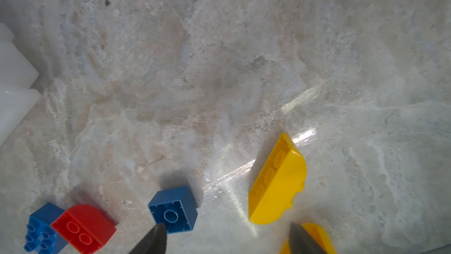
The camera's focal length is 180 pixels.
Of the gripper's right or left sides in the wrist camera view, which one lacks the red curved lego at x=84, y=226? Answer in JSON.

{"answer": "right"}

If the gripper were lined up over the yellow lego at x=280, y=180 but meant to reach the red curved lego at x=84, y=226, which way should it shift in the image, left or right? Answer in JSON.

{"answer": "left"}

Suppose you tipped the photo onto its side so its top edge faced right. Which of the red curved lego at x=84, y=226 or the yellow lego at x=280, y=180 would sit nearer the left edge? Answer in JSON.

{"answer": "the red curved lego"}

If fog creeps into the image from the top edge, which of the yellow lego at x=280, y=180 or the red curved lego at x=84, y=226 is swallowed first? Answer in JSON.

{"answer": "the yellow lego"}

